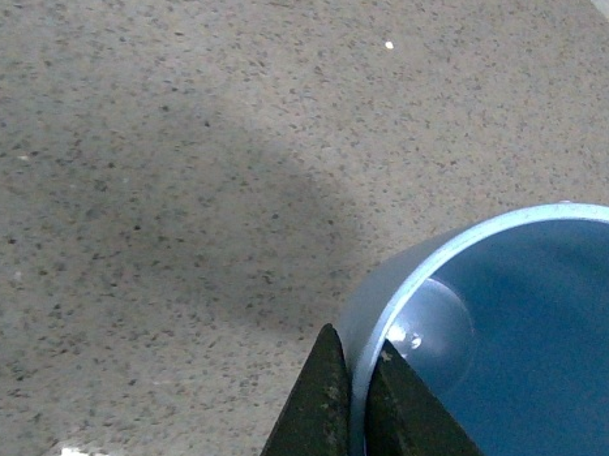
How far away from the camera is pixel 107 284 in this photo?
20.0cm

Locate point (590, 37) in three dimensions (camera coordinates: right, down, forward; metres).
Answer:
(0.205, -0.137, 0.380)

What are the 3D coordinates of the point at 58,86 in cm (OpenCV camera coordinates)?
(-9.5, -5.5, 20.2)

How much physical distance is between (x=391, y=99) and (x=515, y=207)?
0.347 ft

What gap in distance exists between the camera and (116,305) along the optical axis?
0.658ft

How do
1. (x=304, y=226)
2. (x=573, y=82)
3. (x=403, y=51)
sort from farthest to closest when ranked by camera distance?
(x=573, y=82), (x=403, y=51), (x=304, y=226)

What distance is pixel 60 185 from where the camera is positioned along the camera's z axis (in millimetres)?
197

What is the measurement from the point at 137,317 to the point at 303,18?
0.164 metres

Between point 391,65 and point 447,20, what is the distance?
0.188ft

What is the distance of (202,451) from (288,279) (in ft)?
0.269

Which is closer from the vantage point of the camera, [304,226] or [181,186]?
[181,186]

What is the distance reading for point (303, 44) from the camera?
25.9 centimetres

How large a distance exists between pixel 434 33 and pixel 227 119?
145 mm

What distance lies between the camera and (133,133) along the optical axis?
0.213 m

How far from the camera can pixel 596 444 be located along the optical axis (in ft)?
0.402

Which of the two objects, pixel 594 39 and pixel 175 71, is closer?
pixel 175 71

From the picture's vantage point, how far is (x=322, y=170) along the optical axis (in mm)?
255

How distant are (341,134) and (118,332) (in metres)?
0.141

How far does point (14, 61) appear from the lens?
19.6 cm

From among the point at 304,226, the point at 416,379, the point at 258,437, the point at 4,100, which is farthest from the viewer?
the point at 304,226

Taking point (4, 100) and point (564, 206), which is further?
point (4, 100)

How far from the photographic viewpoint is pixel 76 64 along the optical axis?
0.206 m

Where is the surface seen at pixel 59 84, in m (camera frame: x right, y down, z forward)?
(-0.095, -0.056, 0.202)
